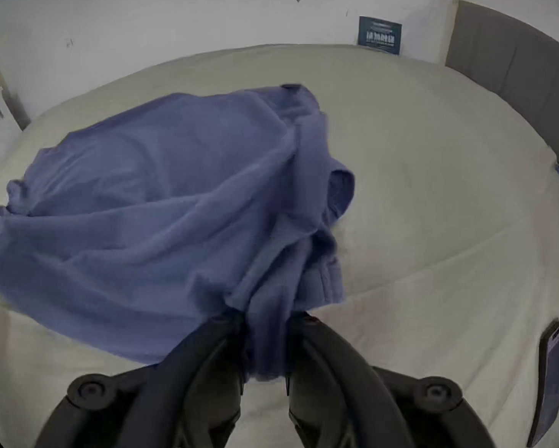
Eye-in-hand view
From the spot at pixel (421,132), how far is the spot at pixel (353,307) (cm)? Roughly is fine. ~25 centimeters
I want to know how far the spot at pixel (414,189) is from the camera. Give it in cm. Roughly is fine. ~18 centimeters
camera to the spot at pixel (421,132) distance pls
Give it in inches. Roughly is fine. ~9 inches
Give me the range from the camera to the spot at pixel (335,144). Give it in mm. ~220 millimeters
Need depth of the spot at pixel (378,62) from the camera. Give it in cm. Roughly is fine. ~42 centimeters
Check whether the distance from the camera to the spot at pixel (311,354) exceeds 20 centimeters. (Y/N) N
